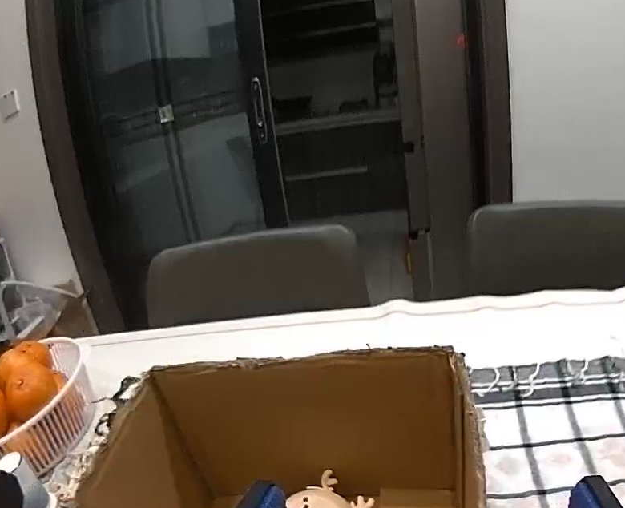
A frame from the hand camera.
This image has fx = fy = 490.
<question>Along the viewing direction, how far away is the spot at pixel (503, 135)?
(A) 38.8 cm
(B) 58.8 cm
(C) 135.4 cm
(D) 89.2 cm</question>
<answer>C</answer>
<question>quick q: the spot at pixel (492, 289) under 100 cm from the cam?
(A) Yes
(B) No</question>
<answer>A</answer>
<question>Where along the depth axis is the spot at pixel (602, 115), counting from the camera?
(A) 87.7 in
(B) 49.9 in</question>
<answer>B</answer>
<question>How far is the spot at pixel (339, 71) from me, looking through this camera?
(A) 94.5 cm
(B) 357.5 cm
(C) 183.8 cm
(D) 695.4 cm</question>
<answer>B</answer>
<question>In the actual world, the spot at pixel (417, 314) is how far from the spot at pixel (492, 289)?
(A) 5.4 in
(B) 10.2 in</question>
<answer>A</answer>
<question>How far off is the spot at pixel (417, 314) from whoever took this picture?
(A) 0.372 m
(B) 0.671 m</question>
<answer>B</answer>
